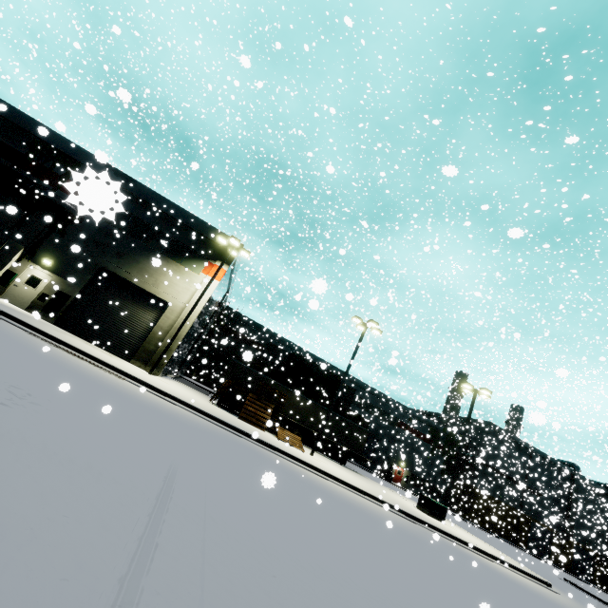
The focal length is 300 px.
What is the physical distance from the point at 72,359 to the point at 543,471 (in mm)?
72034

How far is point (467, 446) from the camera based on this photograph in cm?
5456

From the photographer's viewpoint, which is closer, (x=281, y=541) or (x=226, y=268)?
(x=281, y=541)

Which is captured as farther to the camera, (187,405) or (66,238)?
(66,238)

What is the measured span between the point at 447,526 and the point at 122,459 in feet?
74.3

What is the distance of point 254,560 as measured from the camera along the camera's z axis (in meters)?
3.98

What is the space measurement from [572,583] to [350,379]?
29.5 meters

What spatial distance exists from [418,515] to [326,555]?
15.4m

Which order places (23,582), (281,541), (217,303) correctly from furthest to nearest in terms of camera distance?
(217,303) → (281,541) → (23,582)

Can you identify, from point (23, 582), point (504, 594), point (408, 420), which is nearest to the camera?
point (23, 582)

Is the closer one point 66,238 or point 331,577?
point 331,577

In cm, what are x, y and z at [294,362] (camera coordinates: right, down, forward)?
(-110, 647, 3366)

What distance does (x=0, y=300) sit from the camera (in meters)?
16.1

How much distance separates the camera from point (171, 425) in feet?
30.6

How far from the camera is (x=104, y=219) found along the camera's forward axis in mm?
20922

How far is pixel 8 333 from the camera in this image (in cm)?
1024

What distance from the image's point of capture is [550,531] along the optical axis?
52125 millimetres

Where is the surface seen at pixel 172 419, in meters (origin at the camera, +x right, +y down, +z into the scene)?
(-4.43, 3.88, 10.23)

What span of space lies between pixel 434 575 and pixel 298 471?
6226mm

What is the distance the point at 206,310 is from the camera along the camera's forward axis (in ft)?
84.7

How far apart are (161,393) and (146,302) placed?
29.8 ft

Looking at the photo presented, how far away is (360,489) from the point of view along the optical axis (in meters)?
15.5

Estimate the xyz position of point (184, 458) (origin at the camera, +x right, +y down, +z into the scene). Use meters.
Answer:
(-2.65, 3.43, 6.75)
